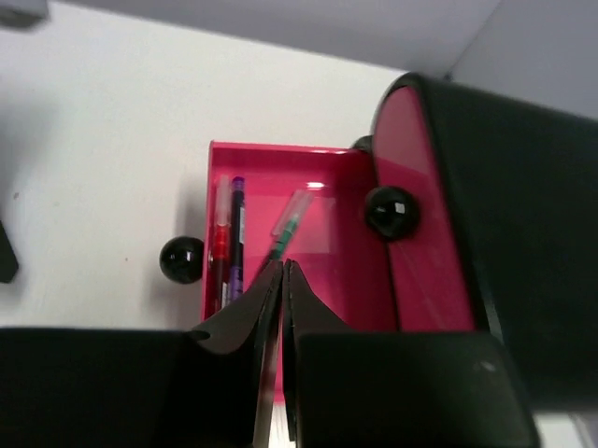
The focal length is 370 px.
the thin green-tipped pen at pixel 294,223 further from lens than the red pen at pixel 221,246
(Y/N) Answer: Y
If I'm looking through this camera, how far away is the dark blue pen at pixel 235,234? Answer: 22.7 cm
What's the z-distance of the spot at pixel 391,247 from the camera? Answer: 21.3 cm
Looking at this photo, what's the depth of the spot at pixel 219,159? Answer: 25.6 cm
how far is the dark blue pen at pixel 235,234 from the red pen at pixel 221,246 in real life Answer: 1.3 cm
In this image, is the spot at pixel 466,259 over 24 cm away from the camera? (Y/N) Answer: N
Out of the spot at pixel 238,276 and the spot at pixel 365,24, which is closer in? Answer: the spot at pixel 238,276
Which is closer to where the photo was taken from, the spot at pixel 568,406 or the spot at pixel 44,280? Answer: the spot at pixel 568,406
